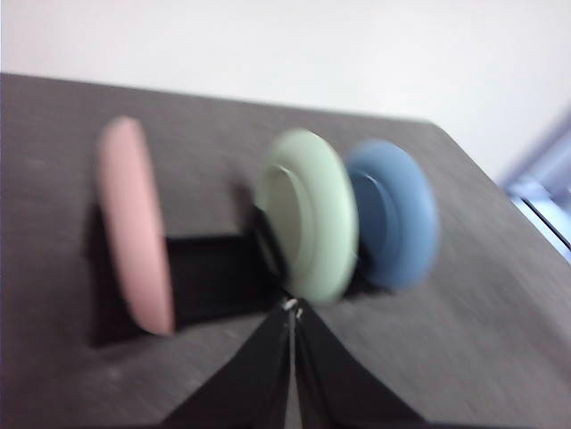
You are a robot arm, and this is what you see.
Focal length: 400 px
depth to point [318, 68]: 832 mm
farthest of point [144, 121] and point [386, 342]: Point [144, 121]
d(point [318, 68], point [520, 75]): 663 mm
